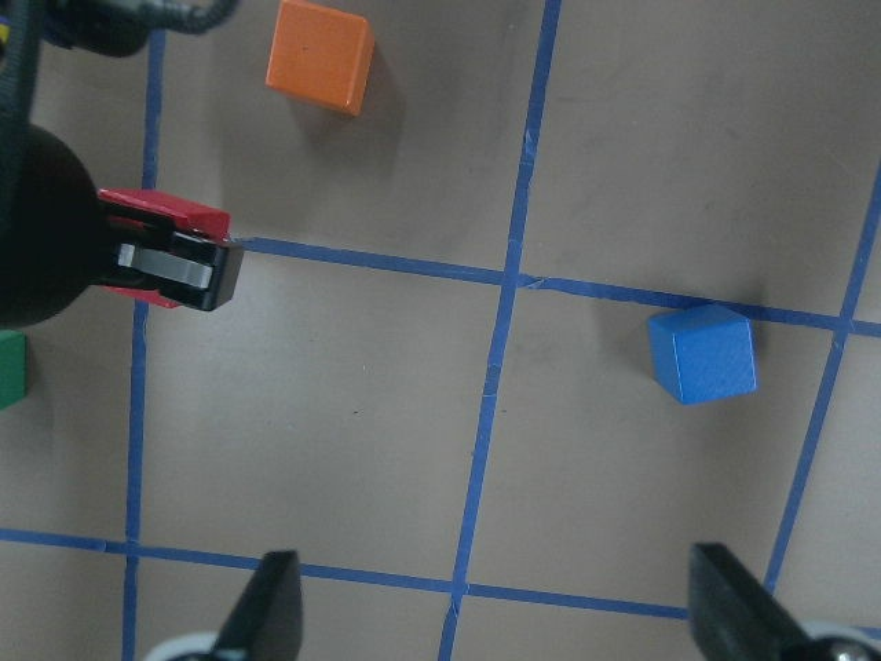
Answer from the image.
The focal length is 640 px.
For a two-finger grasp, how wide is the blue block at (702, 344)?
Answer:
roughly 6.2 centimeters
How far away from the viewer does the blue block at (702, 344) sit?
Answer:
roughly 39.7 centimeters
